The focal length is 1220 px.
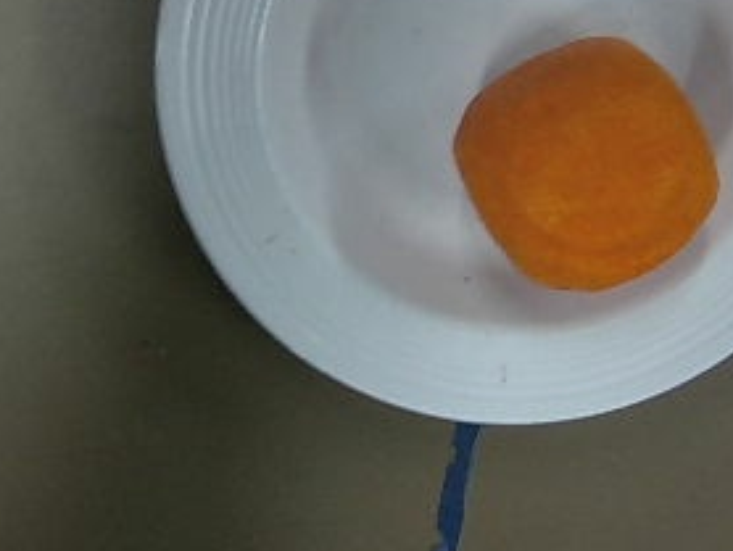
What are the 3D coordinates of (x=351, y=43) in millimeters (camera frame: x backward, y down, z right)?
(-373, -71, -5)

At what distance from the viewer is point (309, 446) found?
1.415 feet

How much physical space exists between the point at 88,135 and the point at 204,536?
5.83 inches

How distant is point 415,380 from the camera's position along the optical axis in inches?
15.45

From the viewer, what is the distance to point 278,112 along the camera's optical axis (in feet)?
1.199

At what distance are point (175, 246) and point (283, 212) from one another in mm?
48

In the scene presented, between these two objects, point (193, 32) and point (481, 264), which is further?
point (481, 264)

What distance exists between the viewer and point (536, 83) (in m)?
0.360

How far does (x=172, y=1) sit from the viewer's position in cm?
33.9

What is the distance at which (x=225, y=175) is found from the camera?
0.363 metres

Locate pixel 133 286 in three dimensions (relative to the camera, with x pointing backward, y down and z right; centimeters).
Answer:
(-40.6, 0.3, -7.6)

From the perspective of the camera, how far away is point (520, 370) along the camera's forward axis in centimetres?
39.8

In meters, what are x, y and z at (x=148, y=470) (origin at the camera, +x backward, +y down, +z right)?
(-0.429, 0.066, -0.074)

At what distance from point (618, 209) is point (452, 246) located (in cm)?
7.0

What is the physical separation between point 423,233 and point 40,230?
12.2cm

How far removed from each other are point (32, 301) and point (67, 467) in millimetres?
61

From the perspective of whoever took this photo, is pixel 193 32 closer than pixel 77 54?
Yes

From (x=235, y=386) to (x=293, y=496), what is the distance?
4.7cm

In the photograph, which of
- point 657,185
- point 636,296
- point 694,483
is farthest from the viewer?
point 694,483

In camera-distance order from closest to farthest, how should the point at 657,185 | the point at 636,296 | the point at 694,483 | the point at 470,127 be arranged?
the point at 657,185 → the point at 470,127 → the point at 636,296 → the point at 694,483

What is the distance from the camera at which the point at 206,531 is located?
17.29 inches

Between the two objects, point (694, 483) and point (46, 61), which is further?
point (694, 483)

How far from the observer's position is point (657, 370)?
40.2 centimetres
